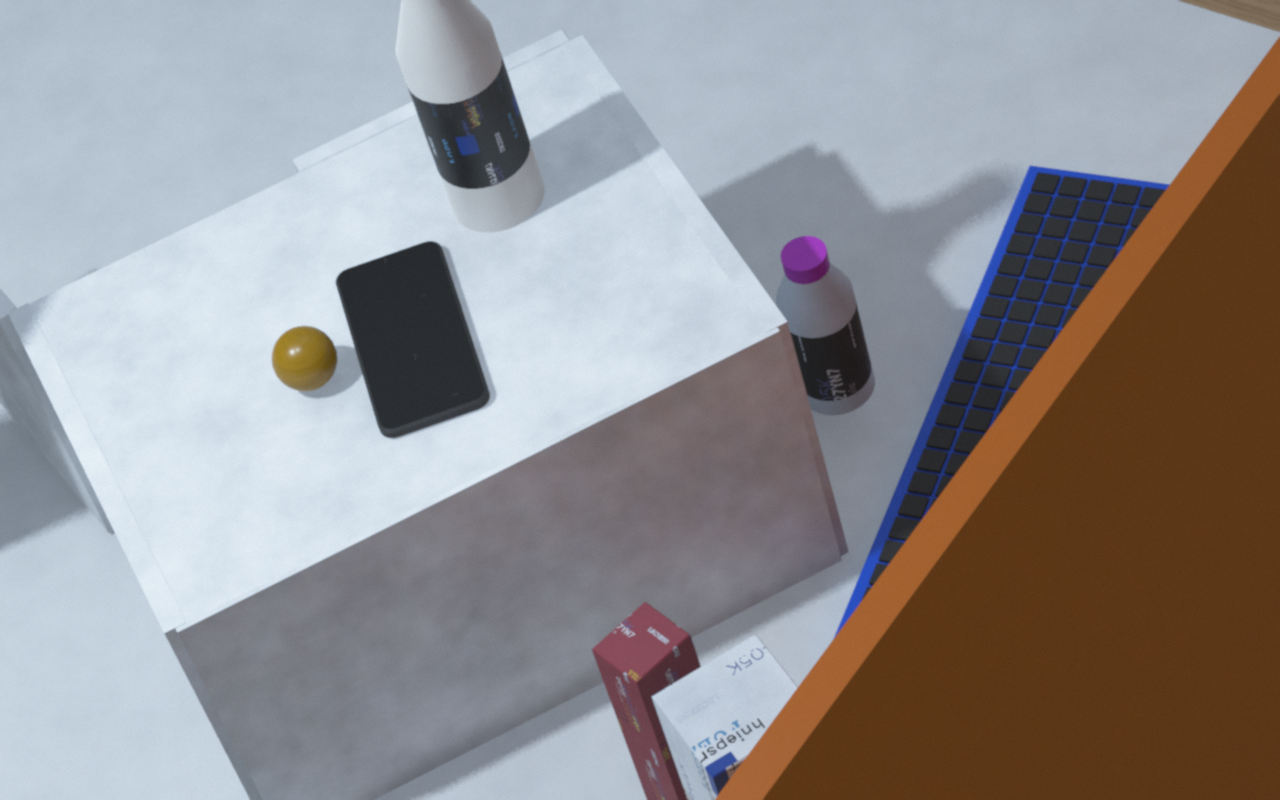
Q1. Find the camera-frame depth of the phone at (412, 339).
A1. 2.2 m

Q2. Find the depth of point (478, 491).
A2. 2.1 m

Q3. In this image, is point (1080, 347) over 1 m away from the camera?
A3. yes

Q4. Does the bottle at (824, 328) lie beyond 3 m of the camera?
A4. no

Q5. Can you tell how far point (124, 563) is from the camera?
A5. 2.4 m

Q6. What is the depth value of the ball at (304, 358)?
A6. 2.2 m

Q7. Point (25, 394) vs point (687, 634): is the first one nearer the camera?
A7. no

